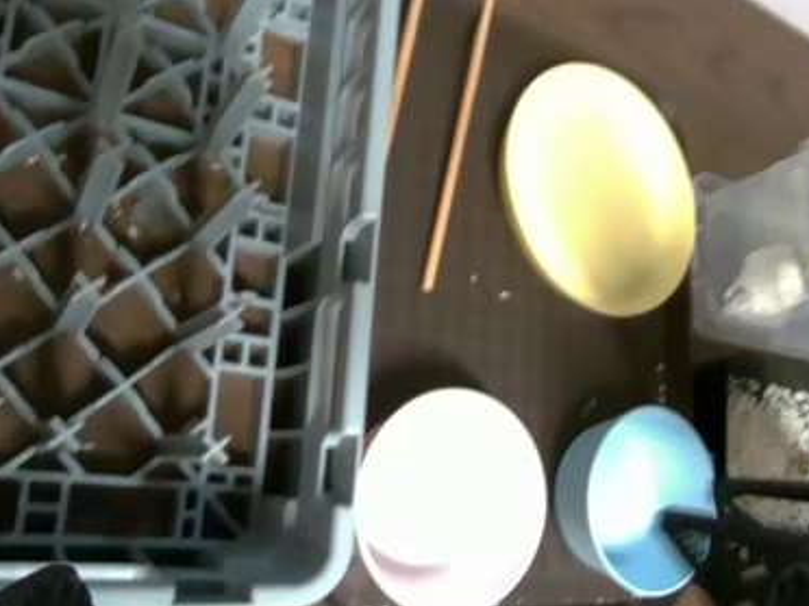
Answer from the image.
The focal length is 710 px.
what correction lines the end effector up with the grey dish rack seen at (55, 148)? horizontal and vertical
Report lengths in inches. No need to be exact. left: 7, then up: 1
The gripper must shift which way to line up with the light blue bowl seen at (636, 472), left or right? right
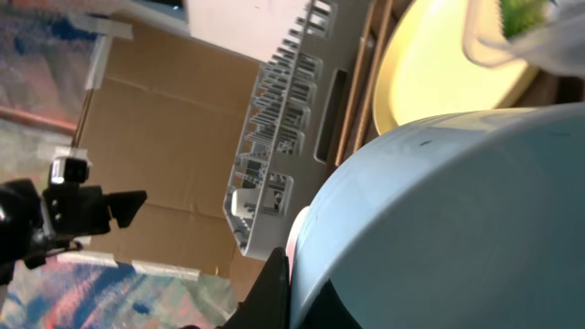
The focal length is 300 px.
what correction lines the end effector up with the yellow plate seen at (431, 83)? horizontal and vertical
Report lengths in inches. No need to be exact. right: 5, then up: 1
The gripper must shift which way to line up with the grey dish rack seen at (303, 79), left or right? right
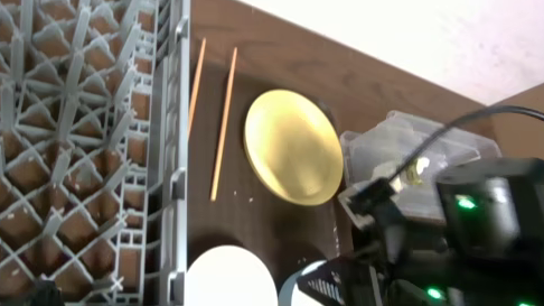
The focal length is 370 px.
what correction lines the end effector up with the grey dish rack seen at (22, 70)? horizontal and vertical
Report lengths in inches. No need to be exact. left: 8, then up: 0
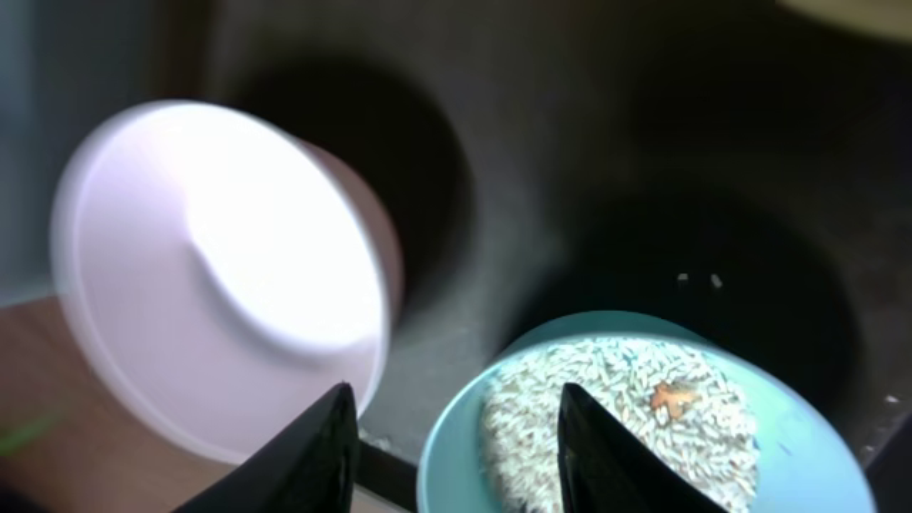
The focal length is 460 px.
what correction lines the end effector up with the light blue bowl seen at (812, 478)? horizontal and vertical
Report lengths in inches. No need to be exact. right: 4, then down: 2
